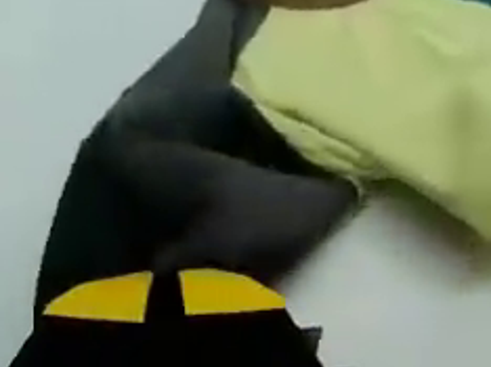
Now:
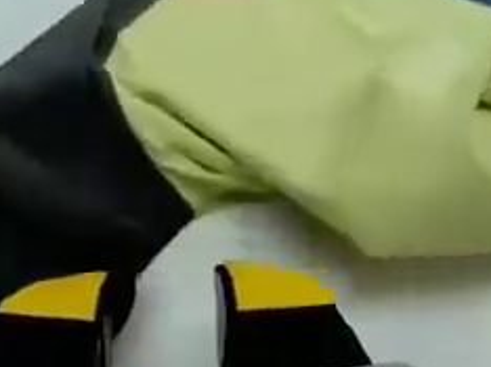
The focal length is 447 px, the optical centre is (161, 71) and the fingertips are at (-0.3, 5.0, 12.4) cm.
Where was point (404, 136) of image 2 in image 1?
out of view
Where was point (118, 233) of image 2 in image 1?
[269, 233]
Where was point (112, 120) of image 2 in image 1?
[257, 133]
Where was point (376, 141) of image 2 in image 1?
[476, 146]
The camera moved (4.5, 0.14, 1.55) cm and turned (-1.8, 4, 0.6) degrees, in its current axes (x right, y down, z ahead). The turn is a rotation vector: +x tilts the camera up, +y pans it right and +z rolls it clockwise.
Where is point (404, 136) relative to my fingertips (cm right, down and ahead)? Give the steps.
In image 1: out of view, so can't triangulate
Estimated depth ≈ 13.4 cm
Right of the camera ≈ 8.2 cm
Down from the camera ≈ 2.2 cm
From the fingertips = (right, down, depth) − fingertips = (8.2, 2.2, 13.4) − (-0.3, 5.0, 12.4) = (8.5, -2.8, 1.0) cm
Between the fingers? no
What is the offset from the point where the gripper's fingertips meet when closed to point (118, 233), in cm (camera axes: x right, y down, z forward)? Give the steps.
In image 1: (269, 233)
Lens distortion: too large to triangulate
Estimated depth ≈ 15.3 cm
Right of the camera ≈ -1.5 cm
Down from the camera ≈ 5.9 cm
From the fingertips = (right, down, depth) − fingertips = (-1.5, 5.9, 15.3) − (-0.3, 5.0, 12.4) = (-1.2, 0.9, 2.9) cm
Between the fingers? no
